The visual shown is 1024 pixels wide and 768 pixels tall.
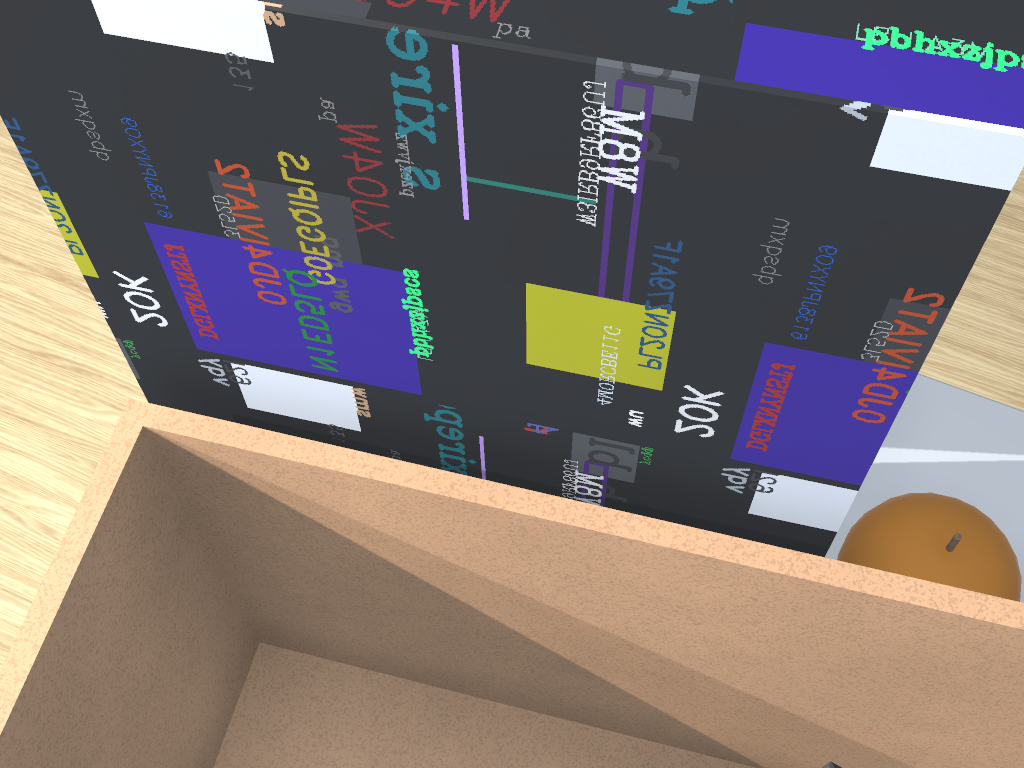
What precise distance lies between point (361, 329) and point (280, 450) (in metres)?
0.048

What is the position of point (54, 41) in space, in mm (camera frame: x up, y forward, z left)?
(63, 235, 84)

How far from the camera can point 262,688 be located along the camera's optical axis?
46.5cm

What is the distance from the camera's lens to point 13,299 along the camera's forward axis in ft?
5.017

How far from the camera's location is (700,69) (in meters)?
0.205

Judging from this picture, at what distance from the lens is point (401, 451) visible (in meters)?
0.347

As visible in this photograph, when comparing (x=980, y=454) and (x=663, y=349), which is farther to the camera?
(x=980, y=454)

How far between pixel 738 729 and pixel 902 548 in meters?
0.083

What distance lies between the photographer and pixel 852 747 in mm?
403

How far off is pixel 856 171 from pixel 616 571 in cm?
14.8

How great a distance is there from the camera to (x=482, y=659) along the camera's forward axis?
0.423m

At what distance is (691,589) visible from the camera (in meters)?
0.329

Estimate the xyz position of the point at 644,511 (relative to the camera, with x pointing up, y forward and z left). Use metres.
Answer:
(-0.034, 0.343, -0.036)

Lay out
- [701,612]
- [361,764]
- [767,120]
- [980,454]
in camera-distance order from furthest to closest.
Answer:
[980,454]
[361,764]
[701,612]
[767,120]

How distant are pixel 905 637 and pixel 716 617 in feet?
0.160

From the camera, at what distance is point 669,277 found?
0.824 feet

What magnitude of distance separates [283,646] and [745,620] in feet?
0.657

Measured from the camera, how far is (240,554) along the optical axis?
39.6 centimetres

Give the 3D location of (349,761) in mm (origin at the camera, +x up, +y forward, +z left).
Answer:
(-133, 451, 57)

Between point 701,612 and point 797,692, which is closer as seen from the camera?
point 701,612

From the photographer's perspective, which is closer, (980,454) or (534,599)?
(534,599)

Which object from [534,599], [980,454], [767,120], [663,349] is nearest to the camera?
[767,120]

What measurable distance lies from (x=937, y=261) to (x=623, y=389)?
3.32 inches
